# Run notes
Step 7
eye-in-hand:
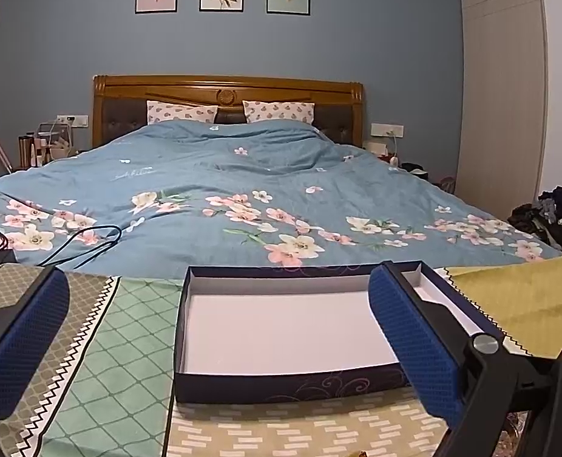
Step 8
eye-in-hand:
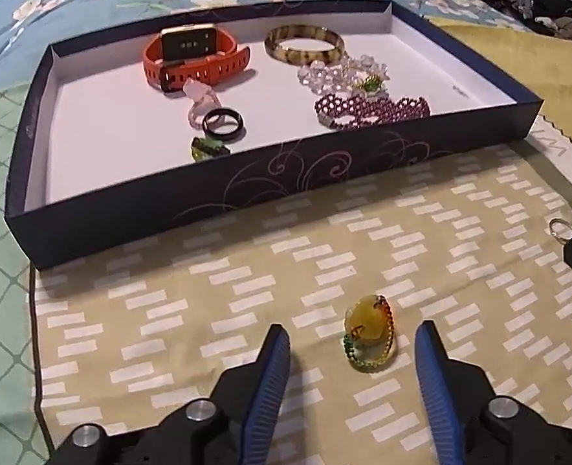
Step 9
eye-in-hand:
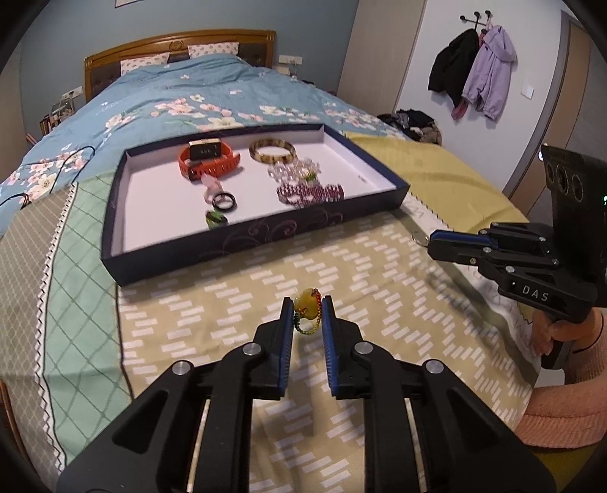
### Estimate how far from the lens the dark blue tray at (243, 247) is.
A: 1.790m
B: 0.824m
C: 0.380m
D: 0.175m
D

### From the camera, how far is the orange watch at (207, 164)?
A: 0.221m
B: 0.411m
A

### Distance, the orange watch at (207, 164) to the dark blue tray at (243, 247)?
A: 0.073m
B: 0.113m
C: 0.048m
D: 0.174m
B

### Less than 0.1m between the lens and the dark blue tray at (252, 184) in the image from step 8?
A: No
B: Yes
A

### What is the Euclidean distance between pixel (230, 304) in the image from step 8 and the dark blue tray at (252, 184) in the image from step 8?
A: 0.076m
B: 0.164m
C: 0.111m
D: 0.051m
D

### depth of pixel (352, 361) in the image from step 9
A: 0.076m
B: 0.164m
A

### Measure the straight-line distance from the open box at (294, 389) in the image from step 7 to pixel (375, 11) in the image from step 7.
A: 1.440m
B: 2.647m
B

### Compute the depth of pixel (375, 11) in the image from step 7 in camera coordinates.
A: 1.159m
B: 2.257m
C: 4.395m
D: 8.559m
B

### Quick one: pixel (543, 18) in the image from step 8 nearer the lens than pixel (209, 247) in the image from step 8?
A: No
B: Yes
A

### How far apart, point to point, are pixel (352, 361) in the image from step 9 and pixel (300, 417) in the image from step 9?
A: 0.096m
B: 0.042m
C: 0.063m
C

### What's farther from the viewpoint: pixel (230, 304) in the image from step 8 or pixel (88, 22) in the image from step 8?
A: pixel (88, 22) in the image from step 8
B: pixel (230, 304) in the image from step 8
A

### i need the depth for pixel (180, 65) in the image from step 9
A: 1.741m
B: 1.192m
B

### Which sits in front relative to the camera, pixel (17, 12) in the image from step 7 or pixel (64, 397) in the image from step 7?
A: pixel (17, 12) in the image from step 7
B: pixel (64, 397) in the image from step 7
B

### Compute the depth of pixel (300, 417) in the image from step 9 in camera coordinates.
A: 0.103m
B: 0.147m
A

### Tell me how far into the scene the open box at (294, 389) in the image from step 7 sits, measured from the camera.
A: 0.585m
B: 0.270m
B

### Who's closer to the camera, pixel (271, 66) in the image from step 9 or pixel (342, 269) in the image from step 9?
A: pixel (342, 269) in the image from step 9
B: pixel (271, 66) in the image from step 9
A

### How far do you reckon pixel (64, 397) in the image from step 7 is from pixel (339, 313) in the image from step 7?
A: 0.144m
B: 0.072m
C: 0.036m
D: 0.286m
D

